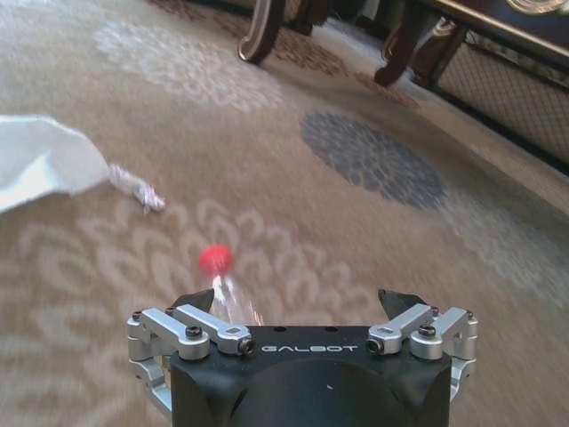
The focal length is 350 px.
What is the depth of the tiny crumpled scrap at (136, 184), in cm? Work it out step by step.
Real size ≈ 2.5 cm
Edge pixels: (129, 195), (142, 178)
Apparent size = √((142 − 129)² + (195 − 178)²) = 21 px
Distance from the camera = focal length × real size / apparent size = 350 × 2.5 / 21 = 41.7 cm
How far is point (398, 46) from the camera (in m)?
1.312
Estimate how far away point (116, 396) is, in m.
0.249
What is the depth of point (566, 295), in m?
0.608
